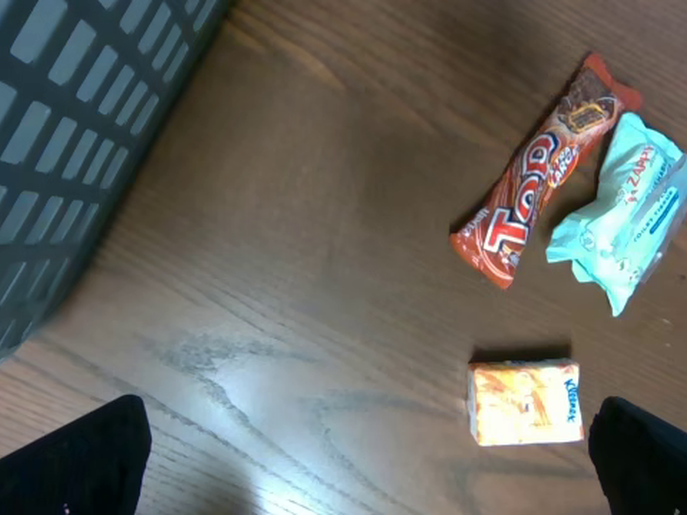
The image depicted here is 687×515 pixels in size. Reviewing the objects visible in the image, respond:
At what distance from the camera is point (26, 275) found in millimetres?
250

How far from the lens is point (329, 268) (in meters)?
0.33

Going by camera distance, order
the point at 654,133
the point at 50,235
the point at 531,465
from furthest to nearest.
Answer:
the point at 531,465
the point at 654,133
the point at 50,235

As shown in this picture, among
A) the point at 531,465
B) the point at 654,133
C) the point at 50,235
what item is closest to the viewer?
the point at 50,235

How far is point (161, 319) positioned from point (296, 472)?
14.3 centimetres

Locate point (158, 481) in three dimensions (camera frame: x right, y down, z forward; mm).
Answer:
(-128, 156, 327)

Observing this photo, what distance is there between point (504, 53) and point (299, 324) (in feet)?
0.81

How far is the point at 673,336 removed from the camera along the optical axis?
33.3 cm

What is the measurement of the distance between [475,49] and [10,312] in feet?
1.11

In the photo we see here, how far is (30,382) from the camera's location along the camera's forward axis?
0.33 meters

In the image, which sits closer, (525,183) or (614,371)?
(525,183)

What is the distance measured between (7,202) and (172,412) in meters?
0.18

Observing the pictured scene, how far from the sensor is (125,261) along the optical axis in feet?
1.08

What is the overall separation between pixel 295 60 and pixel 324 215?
112 millimetres

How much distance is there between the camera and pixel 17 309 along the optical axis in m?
0.26

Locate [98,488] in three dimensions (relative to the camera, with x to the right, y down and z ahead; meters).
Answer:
(-0.044, 0.042, 0.085)

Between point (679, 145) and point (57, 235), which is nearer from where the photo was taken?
point (57, 235)

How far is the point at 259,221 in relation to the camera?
330 mm

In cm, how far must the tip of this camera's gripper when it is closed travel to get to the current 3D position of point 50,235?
22.8

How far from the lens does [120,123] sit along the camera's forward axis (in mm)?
260

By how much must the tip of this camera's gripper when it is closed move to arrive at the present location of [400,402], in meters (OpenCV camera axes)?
(0.036, 0.070, 0.235)

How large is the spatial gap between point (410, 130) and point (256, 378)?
0.21m

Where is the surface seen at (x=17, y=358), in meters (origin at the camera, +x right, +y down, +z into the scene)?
(-0.222, 0.069, 0.327)

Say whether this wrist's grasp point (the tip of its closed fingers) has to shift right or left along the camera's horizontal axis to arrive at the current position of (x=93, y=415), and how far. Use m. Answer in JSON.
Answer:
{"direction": "left", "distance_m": 0.050}

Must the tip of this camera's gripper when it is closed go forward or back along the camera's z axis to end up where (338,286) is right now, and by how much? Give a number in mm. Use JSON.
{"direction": "forward", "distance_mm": 235}

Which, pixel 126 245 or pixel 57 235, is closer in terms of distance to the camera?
pixel 57 235

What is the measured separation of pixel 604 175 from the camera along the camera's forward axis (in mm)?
313
